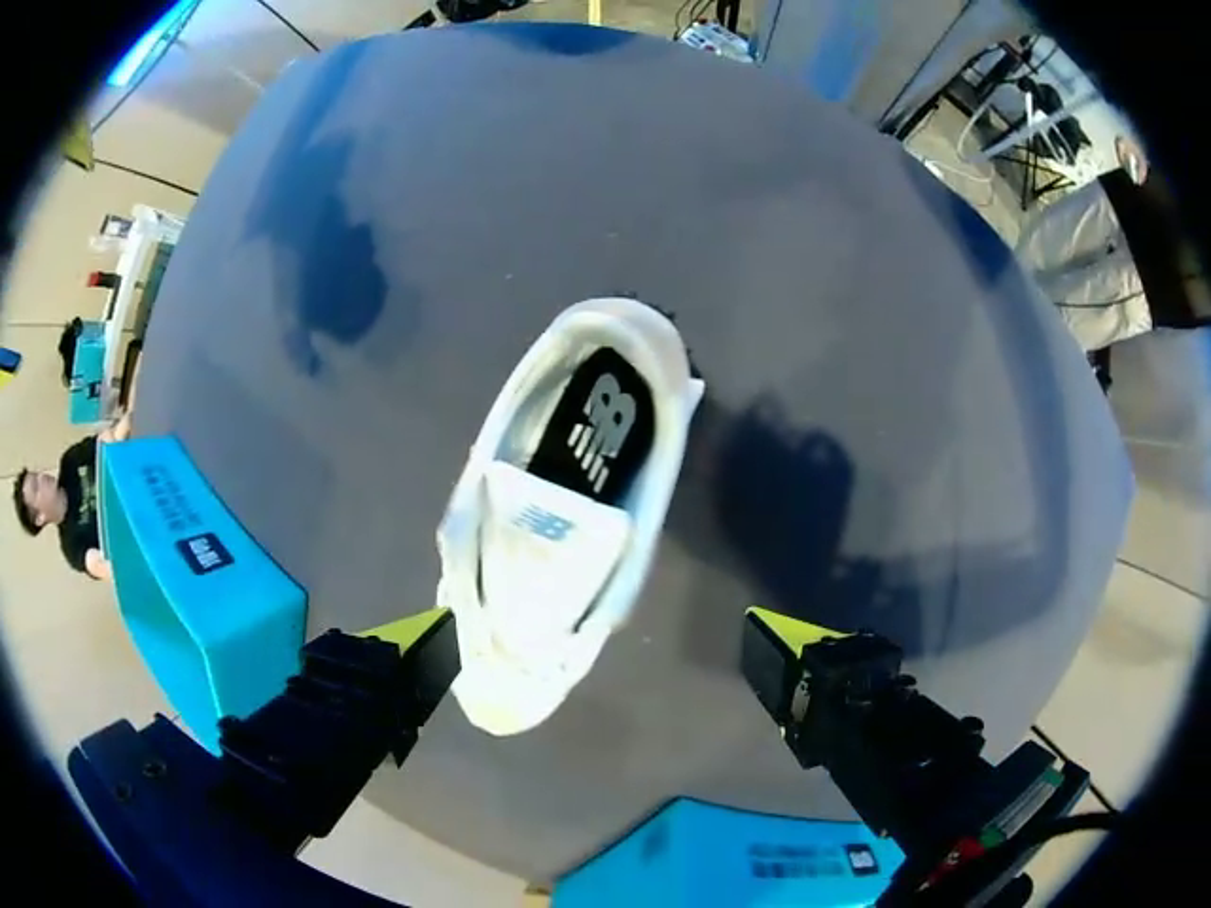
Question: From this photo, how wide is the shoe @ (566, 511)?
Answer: 9 cm

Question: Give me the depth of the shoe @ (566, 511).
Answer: 16 cm

